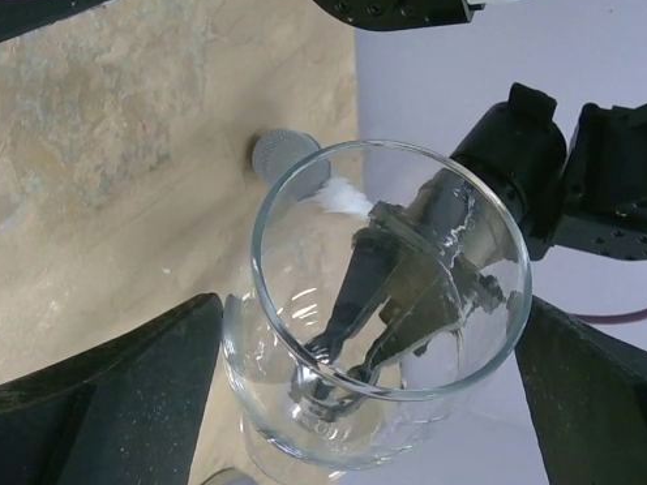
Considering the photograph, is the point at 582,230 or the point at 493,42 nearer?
the point at 582,230

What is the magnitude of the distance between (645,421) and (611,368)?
1.3 cm

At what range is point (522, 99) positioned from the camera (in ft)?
0.956

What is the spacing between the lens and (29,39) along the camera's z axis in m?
0.207

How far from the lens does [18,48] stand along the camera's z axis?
204 mm

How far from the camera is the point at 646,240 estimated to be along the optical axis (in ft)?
0.872

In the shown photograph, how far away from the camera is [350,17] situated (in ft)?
0.675

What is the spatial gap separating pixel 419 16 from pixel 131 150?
156mm

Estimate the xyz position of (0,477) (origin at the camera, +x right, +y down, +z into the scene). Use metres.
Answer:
(-0.038, 0.028, 0.064)

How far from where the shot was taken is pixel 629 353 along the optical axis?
9.1cm

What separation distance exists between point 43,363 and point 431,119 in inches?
17.35

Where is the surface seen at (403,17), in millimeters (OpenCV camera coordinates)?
(31, -88, 197)

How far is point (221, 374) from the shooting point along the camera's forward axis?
39.0cm

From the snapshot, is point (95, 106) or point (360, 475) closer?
point (95, 106)

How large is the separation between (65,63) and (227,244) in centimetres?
16.3

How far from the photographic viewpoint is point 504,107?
0.301 metres

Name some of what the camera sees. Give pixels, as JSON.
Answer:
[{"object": "bowl", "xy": [380, 313]}]

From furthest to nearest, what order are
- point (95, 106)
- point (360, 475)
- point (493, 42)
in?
point (360, 475) > point (493, 42) > point (95, 106)
